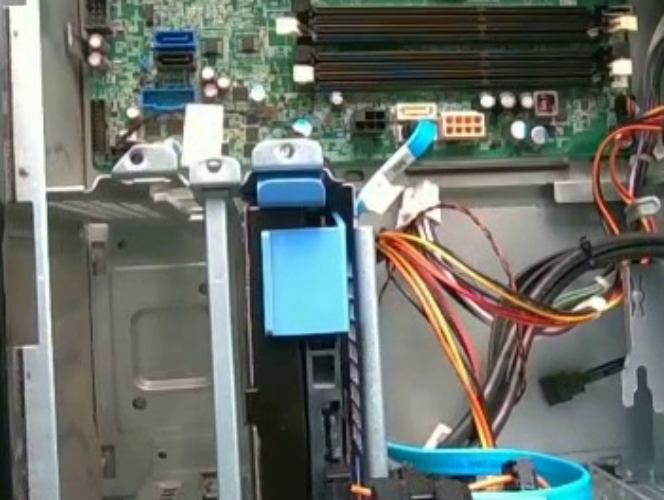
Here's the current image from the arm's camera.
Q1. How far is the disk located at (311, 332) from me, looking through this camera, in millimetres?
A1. around 184 millimetres

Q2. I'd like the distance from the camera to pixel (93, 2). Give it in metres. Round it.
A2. around 0.31 metres

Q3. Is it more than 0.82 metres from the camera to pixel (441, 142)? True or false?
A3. false

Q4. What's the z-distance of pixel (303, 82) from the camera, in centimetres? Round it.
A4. around 30 centimetres

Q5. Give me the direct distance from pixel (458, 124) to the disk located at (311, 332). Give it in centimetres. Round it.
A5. around 17 centimetres

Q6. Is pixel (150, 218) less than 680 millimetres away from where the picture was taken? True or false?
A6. true

